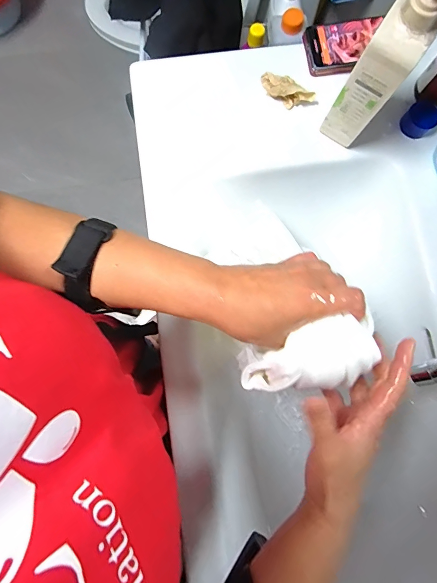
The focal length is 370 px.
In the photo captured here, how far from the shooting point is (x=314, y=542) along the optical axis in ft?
1.04

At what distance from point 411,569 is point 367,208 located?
501mm

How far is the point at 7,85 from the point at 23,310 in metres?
1.62

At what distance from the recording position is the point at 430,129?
1.768ft

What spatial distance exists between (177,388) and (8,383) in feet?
1.05

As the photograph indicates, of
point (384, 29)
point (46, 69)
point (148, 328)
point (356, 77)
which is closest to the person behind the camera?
point (384, 29)

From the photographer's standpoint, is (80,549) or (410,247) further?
(410,247)

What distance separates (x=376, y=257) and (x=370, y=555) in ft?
1.38

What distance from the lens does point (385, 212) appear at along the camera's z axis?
1.924 ft

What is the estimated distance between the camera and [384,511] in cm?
56.3

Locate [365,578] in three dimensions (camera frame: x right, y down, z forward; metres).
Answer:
(0.194, 0.373, 0.528)

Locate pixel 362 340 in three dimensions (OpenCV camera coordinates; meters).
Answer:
(0.121, 0.039, 0.313)

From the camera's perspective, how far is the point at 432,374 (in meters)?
0.44

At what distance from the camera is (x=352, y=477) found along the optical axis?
1.038 feet

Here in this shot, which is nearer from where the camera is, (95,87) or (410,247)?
(410,247)

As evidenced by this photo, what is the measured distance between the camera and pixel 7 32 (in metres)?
1.40

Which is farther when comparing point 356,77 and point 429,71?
point 429,71

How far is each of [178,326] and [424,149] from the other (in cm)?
46.2

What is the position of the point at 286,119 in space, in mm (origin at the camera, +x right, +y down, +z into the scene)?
(105, -270, 544)

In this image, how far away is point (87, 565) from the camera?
190 millimetres

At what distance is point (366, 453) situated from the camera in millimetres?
321

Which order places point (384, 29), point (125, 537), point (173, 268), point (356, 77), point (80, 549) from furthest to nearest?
point (356, 77), point (384, 29), point (173, 268), point (125, 537), point (80, 549)

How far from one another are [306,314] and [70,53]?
1.60m
